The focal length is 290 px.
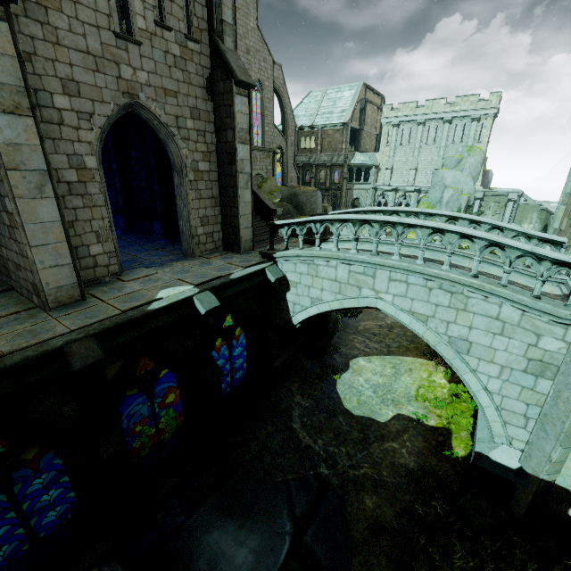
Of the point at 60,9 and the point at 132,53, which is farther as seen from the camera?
the point at 132,53

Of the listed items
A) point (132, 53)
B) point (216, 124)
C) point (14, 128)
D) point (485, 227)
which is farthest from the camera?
point (216, 124)

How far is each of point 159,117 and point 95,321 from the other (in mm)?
6625

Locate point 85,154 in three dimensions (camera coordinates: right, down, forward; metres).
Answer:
(-5.34, -3.48, 7.61)

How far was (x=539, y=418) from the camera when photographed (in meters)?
7.16

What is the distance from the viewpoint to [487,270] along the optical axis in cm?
921

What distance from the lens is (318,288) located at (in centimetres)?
1028

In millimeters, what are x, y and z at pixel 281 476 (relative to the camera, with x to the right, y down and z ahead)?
(-137, 6509, 9711)

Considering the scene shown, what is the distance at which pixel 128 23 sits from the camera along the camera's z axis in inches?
311

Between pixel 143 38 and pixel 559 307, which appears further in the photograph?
pixel 143 38

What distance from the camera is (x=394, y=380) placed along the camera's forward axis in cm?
1365

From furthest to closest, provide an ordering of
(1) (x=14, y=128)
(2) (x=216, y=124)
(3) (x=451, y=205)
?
(3) (x=451, y=205)
(2) (x=216, y=124)
(1) (x=14, y=128)

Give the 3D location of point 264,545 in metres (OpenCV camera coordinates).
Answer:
(-0.58, 7.24, 7.95)

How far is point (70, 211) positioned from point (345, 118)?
4334 cm

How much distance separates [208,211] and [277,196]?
24699 mm

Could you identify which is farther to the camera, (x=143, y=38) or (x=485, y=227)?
(x=485, y=227)

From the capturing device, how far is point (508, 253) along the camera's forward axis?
23.0 ft

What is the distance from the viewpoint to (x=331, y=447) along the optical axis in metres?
10.6

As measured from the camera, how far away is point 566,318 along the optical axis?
645 centimetres

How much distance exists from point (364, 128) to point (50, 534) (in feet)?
176

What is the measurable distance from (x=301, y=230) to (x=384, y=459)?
28.4 ft

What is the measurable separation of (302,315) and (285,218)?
828 centimetres

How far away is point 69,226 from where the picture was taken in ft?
25.1
